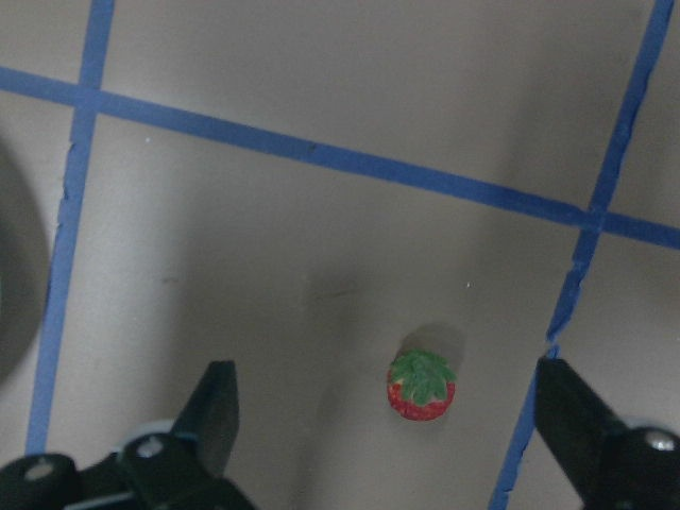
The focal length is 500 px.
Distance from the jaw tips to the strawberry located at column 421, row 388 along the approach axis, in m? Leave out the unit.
0.052
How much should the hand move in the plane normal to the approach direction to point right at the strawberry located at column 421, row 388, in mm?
right 19 / down 31
